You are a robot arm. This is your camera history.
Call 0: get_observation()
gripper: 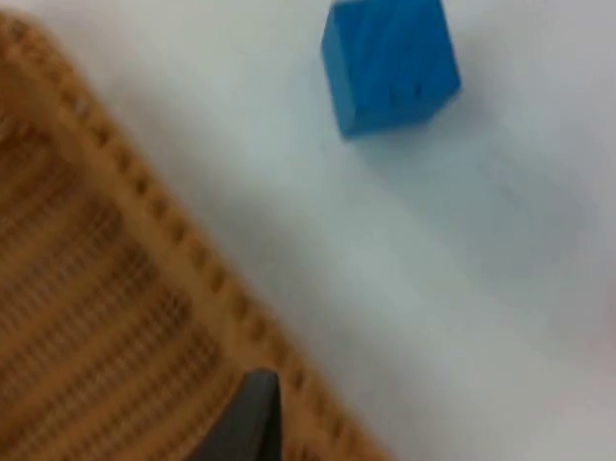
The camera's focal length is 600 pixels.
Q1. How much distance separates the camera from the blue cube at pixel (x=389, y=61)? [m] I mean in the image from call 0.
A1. ~0.277 m

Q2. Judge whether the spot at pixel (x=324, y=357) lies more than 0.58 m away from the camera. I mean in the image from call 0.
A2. no

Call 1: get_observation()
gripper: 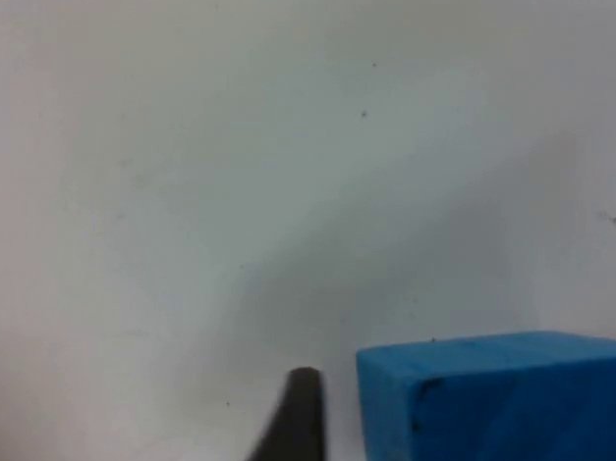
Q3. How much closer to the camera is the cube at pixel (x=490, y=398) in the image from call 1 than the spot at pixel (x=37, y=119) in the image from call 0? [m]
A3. 0.154 m

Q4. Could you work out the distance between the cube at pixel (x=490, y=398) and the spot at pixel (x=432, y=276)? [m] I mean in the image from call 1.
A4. ~0.045 m

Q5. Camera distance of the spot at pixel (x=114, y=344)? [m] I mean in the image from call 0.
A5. ~0.282 m

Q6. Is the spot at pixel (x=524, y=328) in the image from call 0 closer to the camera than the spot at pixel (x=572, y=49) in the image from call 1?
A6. no

